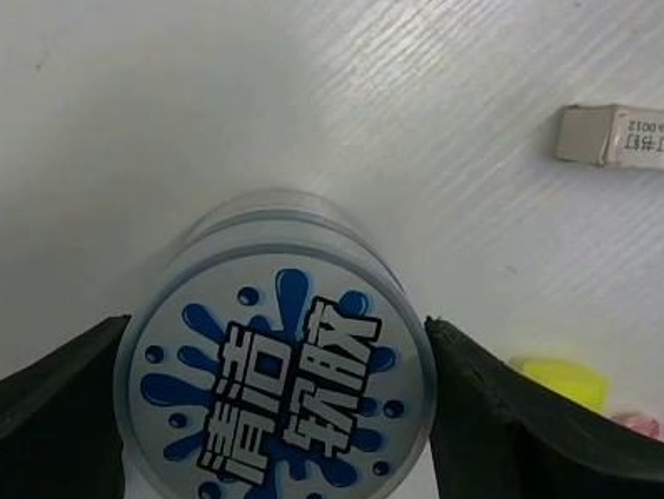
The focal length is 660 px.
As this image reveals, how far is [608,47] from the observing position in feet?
0.60

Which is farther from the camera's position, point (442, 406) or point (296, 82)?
point (296, 82)

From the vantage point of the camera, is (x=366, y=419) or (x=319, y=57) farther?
(x=319, y=57)

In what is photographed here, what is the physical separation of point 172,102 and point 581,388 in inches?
5.57

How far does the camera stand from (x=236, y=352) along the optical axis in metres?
0.12

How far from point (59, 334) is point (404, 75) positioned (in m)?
0.12

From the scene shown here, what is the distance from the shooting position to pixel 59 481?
99 mm

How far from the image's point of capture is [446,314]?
0.20 meters

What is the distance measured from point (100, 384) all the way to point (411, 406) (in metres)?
0.06

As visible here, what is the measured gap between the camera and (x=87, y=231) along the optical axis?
0.605 feet

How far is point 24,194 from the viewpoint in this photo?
0.18 metres

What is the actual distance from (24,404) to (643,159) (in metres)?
0.15

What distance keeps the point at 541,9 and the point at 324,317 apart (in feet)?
0.37

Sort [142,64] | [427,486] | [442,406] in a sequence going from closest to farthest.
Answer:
[442,406]
[142,64]
[427,486]

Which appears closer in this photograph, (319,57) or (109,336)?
(109,336)

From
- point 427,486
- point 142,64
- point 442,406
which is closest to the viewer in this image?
point 442,406

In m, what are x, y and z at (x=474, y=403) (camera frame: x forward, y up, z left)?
(0.099, -0.023, -0.021)

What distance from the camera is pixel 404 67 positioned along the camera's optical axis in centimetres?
18.1

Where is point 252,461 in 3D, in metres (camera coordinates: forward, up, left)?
(0.127, -0.042, 0.016)

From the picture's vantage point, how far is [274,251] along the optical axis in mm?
118

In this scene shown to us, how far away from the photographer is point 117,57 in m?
0.17

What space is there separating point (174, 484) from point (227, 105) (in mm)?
101

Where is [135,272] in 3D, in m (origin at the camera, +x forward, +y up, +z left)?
(0.188, -0.007, 0.057)
